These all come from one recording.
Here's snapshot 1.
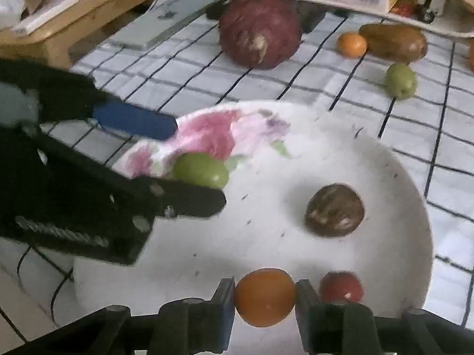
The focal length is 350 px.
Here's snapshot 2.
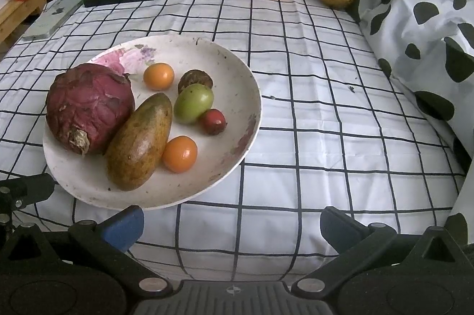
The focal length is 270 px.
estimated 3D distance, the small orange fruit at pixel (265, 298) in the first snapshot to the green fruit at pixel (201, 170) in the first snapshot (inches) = 4.4
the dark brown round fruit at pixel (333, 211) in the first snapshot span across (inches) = 1.4
